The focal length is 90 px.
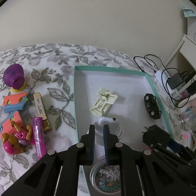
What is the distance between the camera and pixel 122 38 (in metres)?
0.348

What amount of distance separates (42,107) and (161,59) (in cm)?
60.0

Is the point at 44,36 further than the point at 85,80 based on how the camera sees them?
Yes

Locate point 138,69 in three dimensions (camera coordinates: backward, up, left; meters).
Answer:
(-0.329, 0.113, -0.160)

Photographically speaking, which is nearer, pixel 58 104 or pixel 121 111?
pixel 58 104

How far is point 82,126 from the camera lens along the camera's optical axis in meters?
0.168

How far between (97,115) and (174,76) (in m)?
0.328

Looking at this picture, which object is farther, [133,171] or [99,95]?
[99,95]

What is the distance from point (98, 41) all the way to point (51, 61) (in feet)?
0.751

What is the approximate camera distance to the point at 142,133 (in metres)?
0.188

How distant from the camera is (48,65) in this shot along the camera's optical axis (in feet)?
0.769

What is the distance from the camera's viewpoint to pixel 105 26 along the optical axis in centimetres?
29.9

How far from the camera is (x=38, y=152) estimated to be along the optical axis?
111 millimetres

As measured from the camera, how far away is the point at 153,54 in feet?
1.322

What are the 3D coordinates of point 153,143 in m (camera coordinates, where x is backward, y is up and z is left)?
(-0.115, -0.071, -0.090)

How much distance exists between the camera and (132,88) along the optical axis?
25.4cm

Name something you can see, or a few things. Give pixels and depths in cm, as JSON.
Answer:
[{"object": "round tin", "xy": [106, 179], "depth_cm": 10.2}, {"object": "magenta tube", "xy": [38, 137], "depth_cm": 11.7}, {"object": "overturned black toy car", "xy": [152, 106], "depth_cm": 20.6}, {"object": "small carton", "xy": [41, 108], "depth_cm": 14.9}, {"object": "teal-rimmed white box lid", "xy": [109, 69], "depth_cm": 24.2}, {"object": "cream hair clip", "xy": [103, 101], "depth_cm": 16.1}]

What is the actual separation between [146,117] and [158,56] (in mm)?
409
